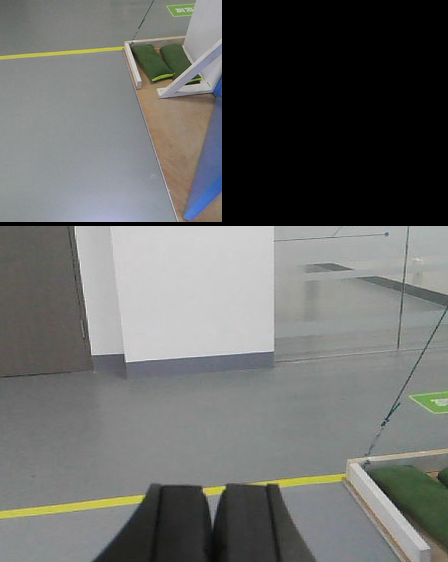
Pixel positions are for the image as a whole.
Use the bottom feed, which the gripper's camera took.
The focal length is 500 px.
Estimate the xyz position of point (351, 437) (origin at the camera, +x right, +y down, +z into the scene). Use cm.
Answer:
(56.6, 19.3, 223.0)

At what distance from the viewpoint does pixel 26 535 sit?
163.5 cm

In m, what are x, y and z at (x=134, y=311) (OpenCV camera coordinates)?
(-0.539, -0.499, 2.999)

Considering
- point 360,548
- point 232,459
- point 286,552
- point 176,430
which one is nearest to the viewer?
point 286,552

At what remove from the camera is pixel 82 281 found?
3.133 m

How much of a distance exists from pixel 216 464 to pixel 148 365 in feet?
4.133

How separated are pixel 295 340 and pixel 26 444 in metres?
1.818

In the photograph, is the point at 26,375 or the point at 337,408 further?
the point at 26,375

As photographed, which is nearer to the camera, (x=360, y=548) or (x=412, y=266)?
(x=360, y=548)

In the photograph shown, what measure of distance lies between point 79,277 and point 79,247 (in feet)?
0.599

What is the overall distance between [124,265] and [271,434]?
1378 mm

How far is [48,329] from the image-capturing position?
319.8 centimetres

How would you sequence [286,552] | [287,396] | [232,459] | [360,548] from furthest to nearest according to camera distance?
[287,396] → [232,459] → [360,548] → [286,552]

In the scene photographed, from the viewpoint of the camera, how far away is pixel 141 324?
3030mm

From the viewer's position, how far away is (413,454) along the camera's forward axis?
1865mm

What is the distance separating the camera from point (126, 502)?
1.785m

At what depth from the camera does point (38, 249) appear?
3.034 m

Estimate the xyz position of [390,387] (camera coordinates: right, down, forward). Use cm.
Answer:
(92.3, -3.4, 278.6)

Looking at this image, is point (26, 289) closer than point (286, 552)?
No

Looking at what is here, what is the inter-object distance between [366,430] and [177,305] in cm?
138.3

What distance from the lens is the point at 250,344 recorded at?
3180mm

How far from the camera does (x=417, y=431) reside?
2.284 metres

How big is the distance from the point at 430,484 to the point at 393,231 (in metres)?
2.086
